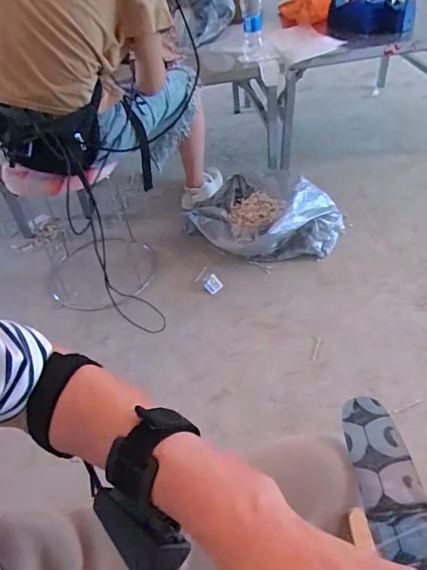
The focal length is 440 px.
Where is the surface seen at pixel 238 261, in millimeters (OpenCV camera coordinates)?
(79, -76, 1408)

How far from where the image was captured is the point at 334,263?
4.568 feet

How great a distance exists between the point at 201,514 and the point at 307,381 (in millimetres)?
927

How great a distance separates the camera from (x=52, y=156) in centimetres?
96.0

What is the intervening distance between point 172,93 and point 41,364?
3.501 feet

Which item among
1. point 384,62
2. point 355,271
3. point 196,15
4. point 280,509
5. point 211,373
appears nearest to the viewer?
point 280,509

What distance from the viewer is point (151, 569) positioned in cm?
26.4

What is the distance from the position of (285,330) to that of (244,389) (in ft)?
0.729

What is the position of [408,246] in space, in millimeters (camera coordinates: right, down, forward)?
(629, -124, 1411)

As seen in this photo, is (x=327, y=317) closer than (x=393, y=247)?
Yes

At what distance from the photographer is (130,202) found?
65.27 inches

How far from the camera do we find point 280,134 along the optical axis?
163.3 cm

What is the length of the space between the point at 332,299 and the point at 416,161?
2.540ft

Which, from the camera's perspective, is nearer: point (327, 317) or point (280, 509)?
point (280, 509)

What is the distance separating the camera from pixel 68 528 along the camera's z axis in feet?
1.279

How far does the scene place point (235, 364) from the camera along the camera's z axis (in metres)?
1.166

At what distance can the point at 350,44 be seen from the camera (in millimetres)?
1417

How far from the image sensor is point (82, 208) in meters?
1.719

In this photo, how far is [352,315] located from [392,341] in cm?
13.0

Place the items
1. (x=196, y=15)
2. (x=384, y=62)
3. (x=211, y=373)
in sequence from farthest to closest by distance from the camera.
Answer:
(x=384, y=62) > (x=196, y=15) > (x=211, y=373)

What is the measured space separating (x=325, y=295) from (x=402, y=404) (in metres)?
0.380

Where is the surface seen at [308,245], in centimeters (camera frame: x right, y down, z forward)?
(29.9, -12.3, 137.8)

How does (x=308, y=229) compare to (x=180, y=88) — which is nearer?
(x=180, y=88)
